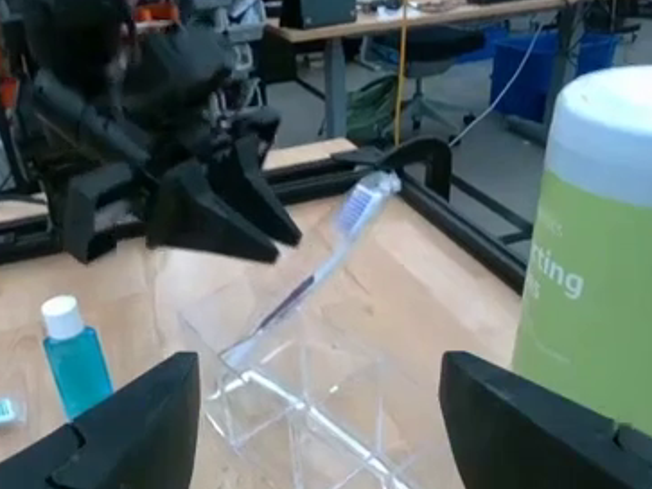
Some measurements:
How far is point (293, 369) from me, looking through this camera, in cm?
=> Approx. 43.4 cm.
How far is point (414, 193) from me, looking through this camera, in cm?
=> Approx. 66.2 cm.
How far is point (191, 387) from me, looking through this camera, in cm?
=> Approx. 9.2 cm.
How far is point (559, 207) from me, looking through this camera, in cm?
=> Approx. 27.4 cm.
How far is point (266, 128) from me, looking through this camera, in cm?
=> Approx. 42.1 cm.
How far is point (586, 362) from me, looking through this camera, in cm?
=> Approx. 28.7 cm.
